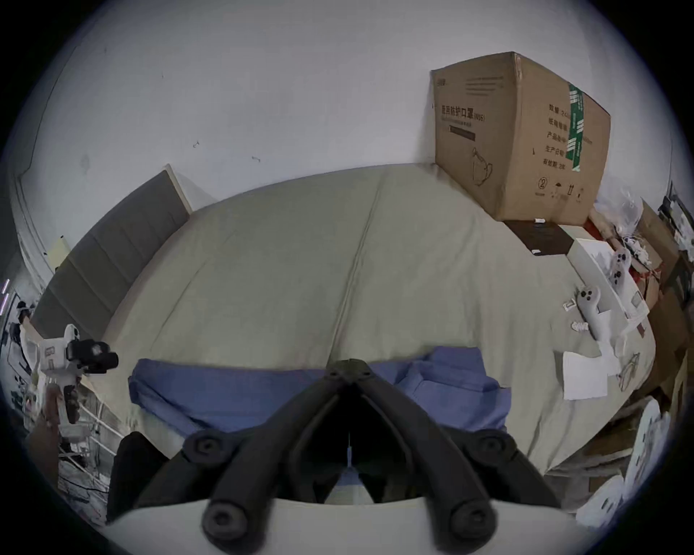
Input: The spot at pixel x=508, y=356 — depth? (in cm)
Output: It's 24.1 centimeters away.
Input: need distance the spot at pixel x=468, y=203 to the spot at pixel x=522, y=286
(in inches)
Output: 14.1 inches
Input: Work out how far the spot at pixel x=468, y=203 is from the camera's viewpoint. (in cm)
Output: Roughly 56.3 centimeters.
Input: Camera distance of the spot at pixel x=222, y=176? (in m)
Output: Roughly 0.936 meters.
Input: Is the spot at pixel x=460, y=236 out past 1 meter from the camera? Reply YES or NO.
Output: NO
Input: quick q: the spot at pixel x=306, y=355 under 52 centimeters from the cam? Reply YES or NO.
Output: YES
